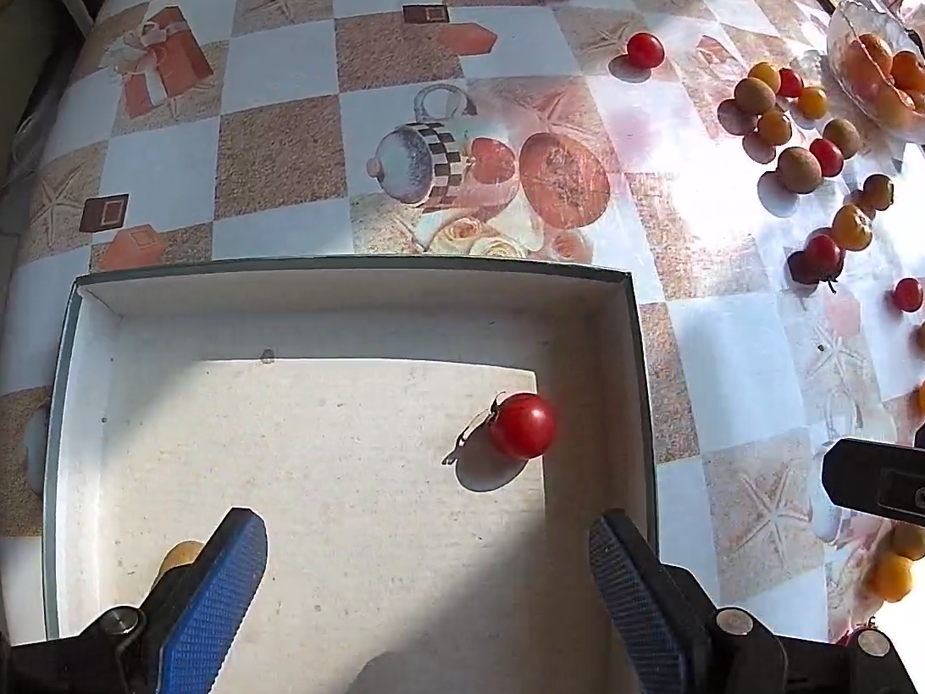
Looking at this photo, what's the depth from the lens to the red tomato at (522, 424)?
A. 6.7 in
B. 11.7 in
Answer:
A. 6.7 in
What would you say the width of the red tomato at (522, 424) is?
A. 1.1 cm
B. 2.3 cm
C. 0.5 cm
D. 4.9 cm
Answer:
B. 2.3 cm
